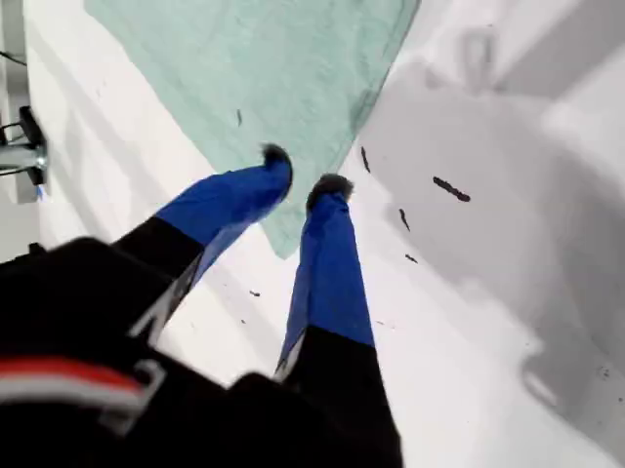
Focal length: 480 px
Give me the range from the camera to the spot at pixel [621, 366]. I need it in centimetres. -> 18.1 cm
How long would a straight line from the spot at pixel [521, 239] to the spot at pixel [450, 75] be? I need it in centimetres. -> 7.0 cm
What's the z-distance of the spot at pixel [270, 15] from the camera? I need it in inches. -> 8.8 in
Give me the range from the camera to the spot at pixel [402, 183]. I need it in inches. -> 8.6 in
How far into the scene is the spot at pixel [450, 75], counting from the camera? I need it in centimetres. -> 18.4 cm
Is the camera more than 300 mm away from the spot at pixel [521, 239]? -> no
